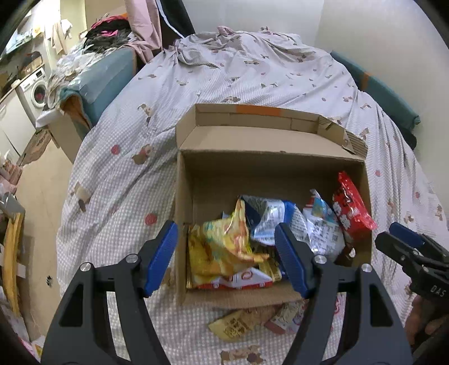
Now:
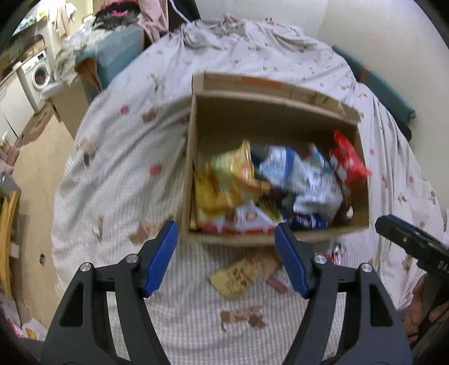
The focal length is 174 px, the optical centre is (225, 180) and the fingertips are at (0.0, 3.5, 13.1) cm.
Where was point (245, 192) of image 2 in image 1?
[238, 264]
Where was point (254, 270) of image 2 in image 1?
[251, 317]
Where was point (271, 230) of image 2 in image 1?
[268, 282]
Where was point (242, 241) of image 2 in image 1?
[238, 302]
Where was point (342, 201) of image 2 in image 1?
[344, 246]
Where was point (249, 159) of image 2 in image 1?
[243, 221]
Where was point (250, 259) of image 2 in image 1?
[247, 309]
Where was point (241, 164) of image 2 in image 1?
[233, 232]
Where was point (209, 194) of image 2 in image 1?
[203, 260]
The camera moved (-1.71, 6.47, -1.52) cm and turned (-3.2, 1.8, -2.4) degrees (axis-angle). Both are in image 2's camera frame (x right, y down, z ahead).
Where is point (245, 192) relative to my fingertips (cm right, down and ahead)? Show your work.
In image 1: (238, 264)
Lens distortion: too large to triangulate
Depth ≈ 18.3 cm
Right of the camera = (x − centre x) × depth ÷ focal length = (245 − 225) × 18.3 ÷ 174 = 2.1 cm
Down from the camera = (y − centre y) × depth ÷ focal length = (192 − 180) × 18.3 ÷ 174 = 1.3 cm
From the fingertips = (right, down, depth) − fingertips = (2.1, 1.3, 18.3) − (0.0, 3.5, 13.1) = (2.1, -2.2, 5.2) cm
Would the fingertips close on that exact spot? no
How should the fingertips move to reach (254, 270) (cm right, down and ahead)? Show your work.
In image 1: (251, 317)
Lens distortion: too large to triangulate
Depth ≈ 22.1 cm
Right of the camera ≈ 4.1 cm
Down from the camera ≈ 12.8 cm
From the fingertips = (right, down, depth) − fingertips = (4.1, 12.8, 22.1) − (0.0, 3.5, 13.1) = (4.1, 9.3, 9.0) cm
Would the fingertips close on that exact spot? no
